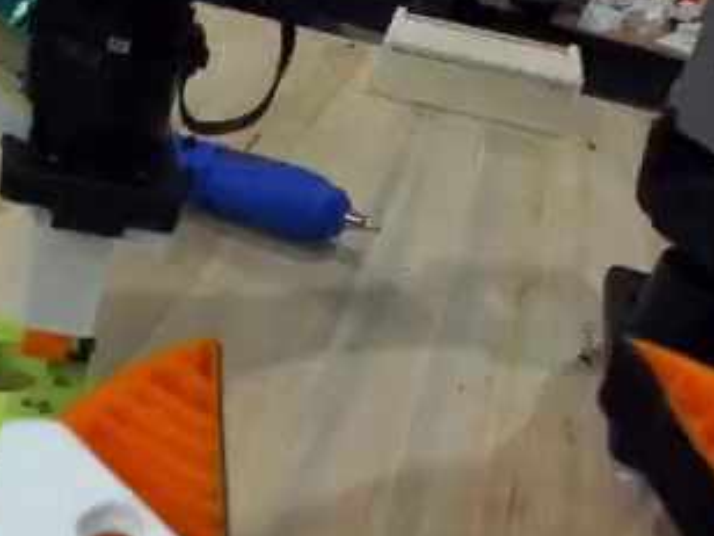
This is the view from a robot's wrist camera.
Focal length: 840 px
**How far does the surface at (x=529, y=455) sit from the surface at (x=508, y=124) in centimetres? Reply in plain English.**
The real-world distance between the surface at (x=508, y=124) and the surface at (x=529, y=455) is approximately 46.4 centimetres.

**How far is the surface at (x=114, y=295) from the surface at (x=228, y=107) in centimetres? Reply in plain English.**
The Euclidean distance from the surface at (x=114, y=295) to the surface at (x=228, y=107) measures 31.4 centimetres.

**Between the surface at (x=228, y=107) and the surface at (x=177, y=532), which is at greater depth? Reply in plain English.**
Looking at the surface at (x=228, y=107) and the surface at (x=177, y=532), the one further back is the surface at (x=228, y=107).

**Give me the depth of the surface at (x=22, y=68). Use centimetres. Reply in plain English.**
The depth at the surface at (x=22, y=68) is 31.1 centimetres.

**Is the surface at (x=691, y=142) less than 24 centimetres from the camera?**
Nope

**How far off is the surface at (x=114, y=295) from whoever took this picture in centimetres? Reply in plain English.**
The surface at (x=114, y=295) appears at a camera distance of 46.5 centimetres.

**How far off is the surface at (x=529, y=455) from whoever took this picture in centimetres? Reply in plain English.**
The camera is separated from the surface at (x=529, y=455) by 42.8 centimetres.

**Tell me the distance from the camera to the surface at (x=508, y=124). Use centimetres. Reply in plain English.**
Relative to the camera, the surface at (x=508, y=124) sits at a depth of 83.0 centimetres.

